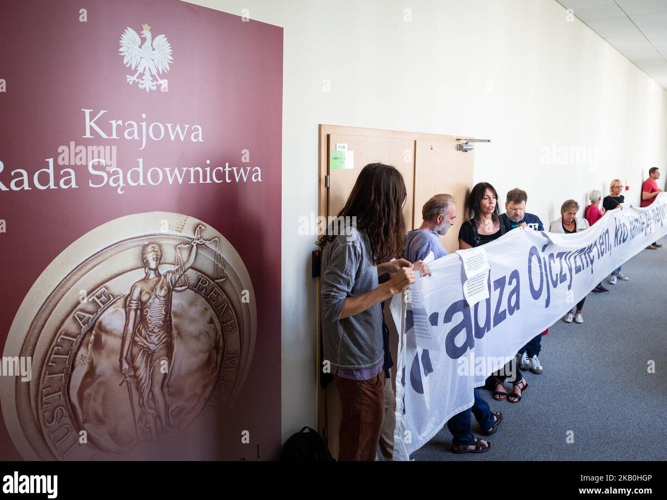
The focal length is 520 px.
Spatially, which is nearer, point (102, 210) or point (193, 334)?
point (102, 210)

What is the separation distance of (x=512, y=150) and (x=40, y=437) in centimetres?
432

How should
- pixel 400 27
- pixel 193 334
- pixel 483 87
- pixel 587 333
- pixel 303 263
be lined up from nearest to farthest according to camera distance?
pixel 193 334
pixel 303 263
pixel 400 27
pixel 483 87
pixel 587 333

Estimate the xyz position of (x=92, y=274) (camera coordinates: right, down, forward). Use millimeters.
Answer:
(-799, 83, 1725)

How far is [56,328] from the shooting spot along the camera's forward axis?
1.64 metres

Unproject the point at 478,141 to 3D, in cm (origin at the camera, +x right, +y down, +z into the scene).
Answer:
(113, -84, 408)

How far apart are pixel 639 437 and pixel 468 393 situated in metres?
1.15

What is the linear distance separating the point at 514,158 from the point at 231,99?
341 centimetres

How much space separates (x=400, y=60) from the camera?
3.12m

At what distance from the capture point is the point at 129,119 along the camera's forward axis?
70.3 inches

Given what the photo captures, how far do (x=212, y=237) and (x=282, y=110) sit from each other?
27.4 inches

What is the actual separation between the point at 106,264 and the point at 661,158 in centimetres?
1471

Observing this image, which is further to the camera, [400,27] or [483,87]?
[483,87]

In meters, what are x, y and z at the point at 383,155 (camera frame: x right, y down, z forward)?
(0.29, -0.55, 3.04)

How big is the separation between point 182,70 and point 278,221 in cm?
79

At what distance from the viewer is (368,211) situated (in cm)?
210

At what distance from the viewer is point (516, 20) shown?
4593 mm

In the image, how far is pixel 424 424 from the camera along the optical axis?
2496mm

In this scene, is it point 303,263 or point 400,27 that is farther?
point 400,27

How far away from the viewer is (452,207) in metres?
2.90

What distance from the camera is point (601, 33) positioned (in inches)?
273

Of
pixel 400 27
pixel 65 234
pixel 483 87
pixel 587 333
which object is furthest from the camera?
pixel 587 333

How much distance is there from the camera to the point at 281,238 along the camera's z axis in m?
2.46
